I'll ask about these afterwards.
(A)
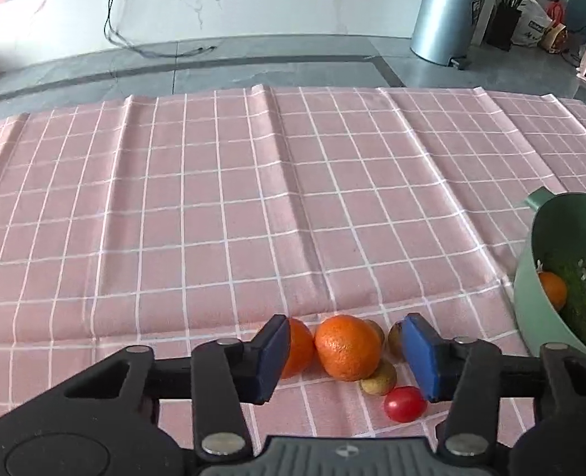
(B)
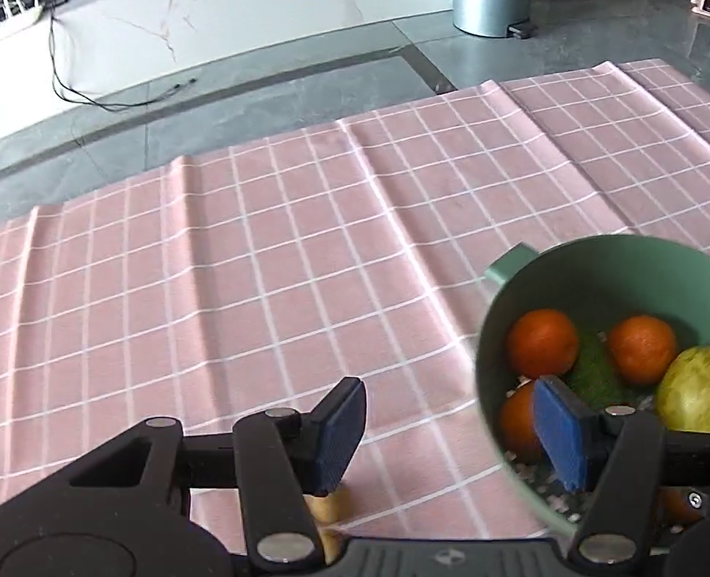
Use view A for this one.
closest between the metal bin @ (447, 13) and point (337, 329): point (337, 329)
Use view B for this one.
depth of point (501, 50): 1450 mm
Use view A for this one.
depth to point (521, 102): 579 mm
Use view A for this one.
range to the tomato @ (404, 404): 256 mm
